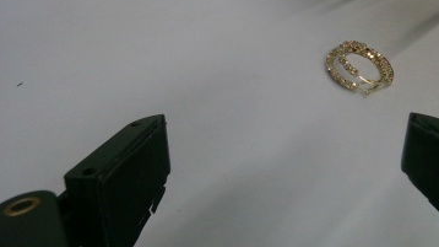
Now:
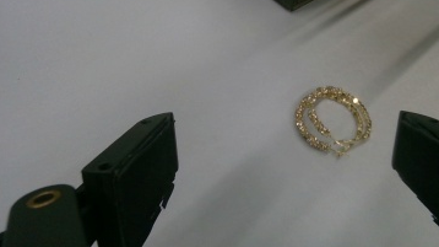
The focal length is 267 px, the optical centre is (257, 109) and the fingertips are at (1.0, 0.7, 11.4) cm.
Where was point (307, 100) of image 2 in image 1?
[335, 51]
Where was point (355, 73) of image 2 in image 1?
[376, 35]
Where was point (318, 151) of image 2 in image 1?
[347, 89]
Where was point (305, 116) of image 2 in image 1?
[336, 61]
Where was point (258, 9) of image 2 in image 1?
out of view
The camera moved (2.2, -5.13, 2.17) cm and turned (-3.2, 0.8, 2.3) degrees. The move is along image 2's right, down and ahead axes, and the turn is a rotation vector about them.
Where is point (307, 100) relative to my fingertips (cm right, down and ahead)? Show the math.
In image 1: (335, 51)
Lens distortion: small
With the camera's turn undone = (335, 51) rotated by (3.2, -0.8, -2.3) degrees = (329, 32)
Parallax in y = 32 − 100 = -68 px
Pixels from centre = 32 − 109 = -77 px
Depth = (focal length × move down − pixels from centre × move ahead) ÷ parallax = (267 × (-5.13) − (-77) × 2.17) ÷ (-68) = (-1369.71 − (-167.09)) ÷ (-68) = -1202.62 ÷ (-68) = 17.7 cm
Right of the camera = (x − centre x) × depth ÷ focal length = (307 − 257) × 17.7 ÷ 267 = 3.3 cm
Down from the camera = (y − centre y) × depth ÷ focal length = (100 − 109) × 17.7 ÷ 267 = -0.6 cm
Offset = (right, down, depth) − fingertips = (3.3, -0.6, 17.7) − (1.0, 0.7, 11.4) = (2.3, -1.3, 6.3) cm
Is that point where the fingertips would close? no
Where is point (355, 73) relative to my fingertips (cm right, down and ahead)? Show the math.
In image 1: (376, 35)
Lens distortion: small
With the camera's turn undone = (376, 35) rotated by (3.2, -0.8, -2.3) degrees = (370, 14)
Parallax in y = 14 − 73 = -59 px
Pixels from centre = 14 − 109 = -95 px
Depth = (focal length × move down − pixels from centre × move ahead) ÷ parallax = (267 × (-5.13) − (-95) × 2.17) ÷ (-59) = (-1369.71 − (-206.15)) ÷ (-59) = -1163.56 ÷ (-59) = 19.7 cm
Right of the camera = (x − centre x) × depth ÷ focal length = (355 − 257) × 19.7 ÷ 267 = 7.2 cm
Down from the camera = (y − centre y) × depth ÷ focal length = (73 − 109) × 19.7 ÷ 267 = -2.7 cm
Offset = (right, down, depth) − fingertips = (7.2, -2.7, 19.7) − (1.0, 0.7, 11.4) = (6.2, -3.4, 8.3) cm
Is that point where the fingertips would close? no
